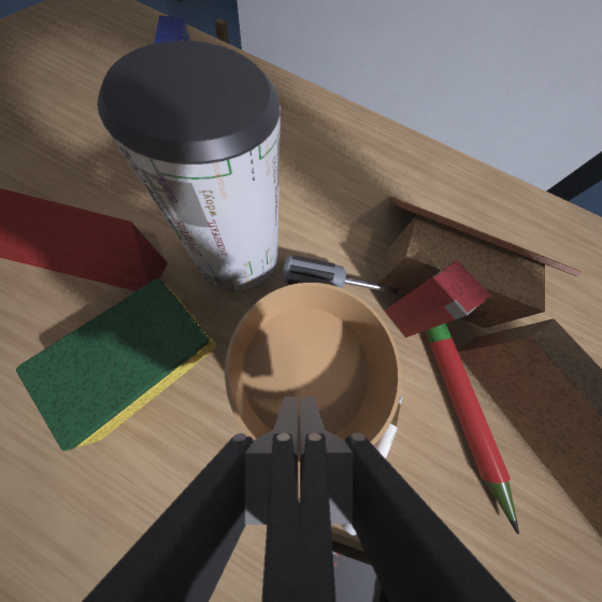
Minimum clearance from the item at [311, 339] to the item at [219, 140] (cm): 2.4
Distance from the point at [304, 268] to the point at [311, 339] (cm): 5.5
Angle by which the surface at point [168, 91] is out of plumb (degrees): 90
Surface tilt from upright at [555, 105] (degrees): 0
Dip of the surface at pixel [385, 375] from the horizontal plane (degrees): 86
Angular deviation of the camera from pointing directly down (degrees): 21
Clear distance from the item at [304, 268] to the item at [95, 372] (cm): 6.9
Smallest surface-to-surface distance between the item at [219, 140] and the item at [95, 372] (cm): 2.4
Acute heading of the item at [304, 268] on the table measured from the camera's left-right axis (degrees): 9
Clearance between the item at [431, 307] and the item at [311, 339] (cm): 2.9
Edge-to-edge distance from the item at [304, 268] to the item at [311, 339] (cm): 1.0
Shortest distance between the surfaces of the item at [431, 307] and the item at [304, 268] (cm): 0.5
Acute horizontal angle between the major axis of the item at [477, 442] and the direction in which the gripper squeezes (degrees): 78
